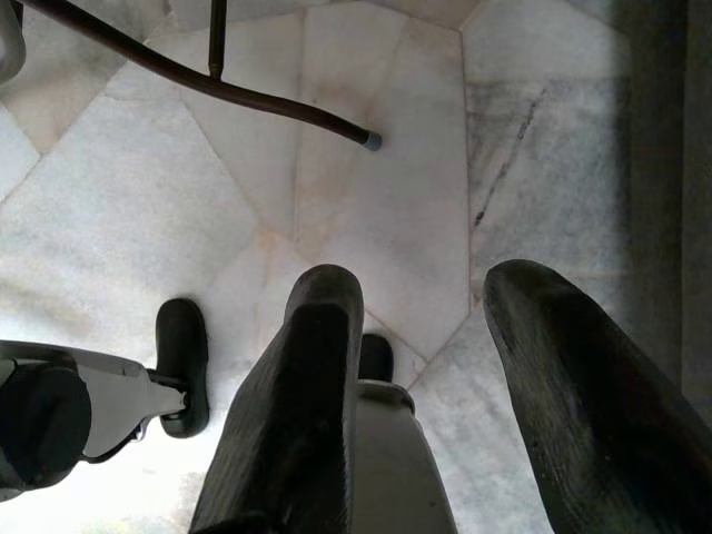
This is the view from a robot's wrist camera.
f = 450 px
The spot at (40, 248) to the spot at (412, 381), how far, in millimeters? Digits only.

575

If I'm looking through this camera, how far away is the spot at (491, 109), in millimeters? Digits only.

646

The spot at (450, 275) is how far from the spot at (254, 249), in millimeters? Digits only.

281

What's the range from the camera to the spot at (532, 235), in millimeters? Digits only.

638

What's the depth to the spot at (254, 249), in millimeters? Digits only.

644

Where along the depth axis is the spot at (450, 275), counting from the camera, in millimeters? Digits only.

636

